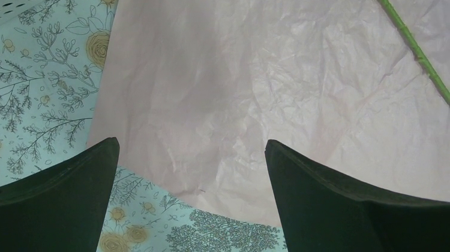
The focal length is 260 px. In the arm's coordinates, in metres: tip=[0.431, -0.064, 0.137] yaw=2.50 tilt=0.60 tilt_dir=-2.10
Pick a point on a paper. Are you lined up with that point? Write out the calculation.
Paper: at (260, 54)
Spot straight below the gripper: (204, 95)
Offset right in the image ≈ 0.055 m
Offset up in the image ≈ 0.043 m
Image right, in the arm's axes = (cos(yaw), sin(yaw)) = (cos(2.50), sin(2.50)) = (-0.801, 0.598)
Image up, in the arm's axes = (-sin(yaw), cos(yaw)) = (-0.598, -0.801)
Move = offset right · image right + offset up · image up = 0.055 · (-0.801, 0.598) + 0.043 · (-0.598, -0.801) = (-0.070, -0.002) m
Target = tip + move = (0.431, -0.064) + (-0.070, -0.002) = (0.361, -0.066) m
Distance to move = √((-0.070)² + (-0.002)²) = 0.070 m
Lined up (within 0.02 m)? 0.070 ≥ 0.02, so no
